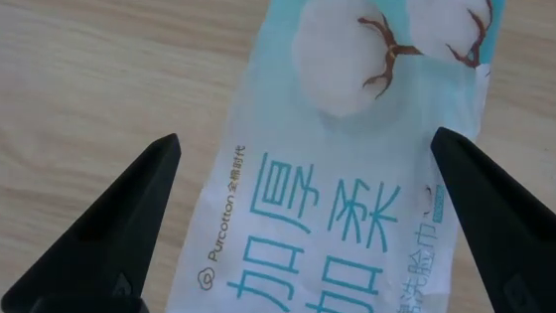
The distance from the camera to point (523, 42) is 0.19m.
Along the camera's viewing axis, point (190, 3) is 0.19m out.
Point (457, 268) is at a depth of 0.18m.
